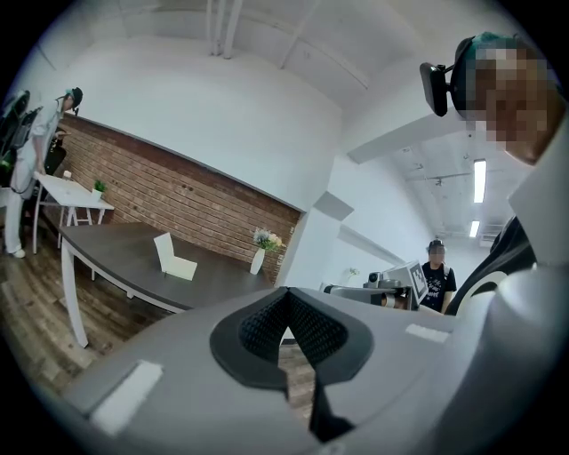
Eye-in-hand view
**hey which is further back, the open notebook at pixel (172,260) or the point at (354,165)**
The point at (354,165)

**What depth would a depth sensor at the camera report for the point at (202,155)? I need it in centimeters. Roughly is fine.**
Approximately 90 centimetres

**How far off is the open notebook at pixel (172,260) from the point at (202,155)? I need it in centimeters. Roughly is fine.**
Approximately 82 centimetres

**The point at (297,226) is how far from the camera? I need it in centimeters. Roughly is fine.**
Approximately 136 centimetres

